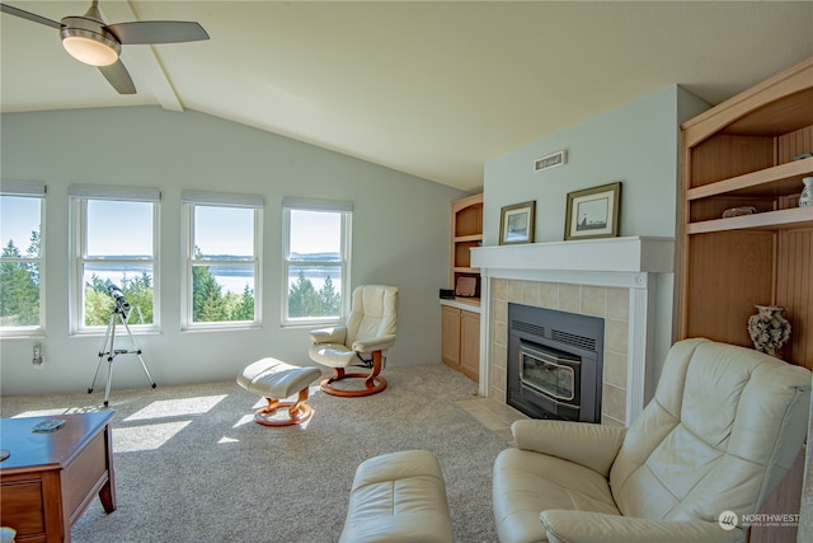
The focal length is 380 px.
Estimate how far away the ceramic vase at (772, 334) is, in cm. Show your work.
Endpoints: (769, 305), (769, 355)
Actual span ~ 26.8 cm
Apparent span = 355 - 305 = 50 px
Distance = focal length * actual span / apparent span = 380 * 26.8 / 50 = 203.7 cm
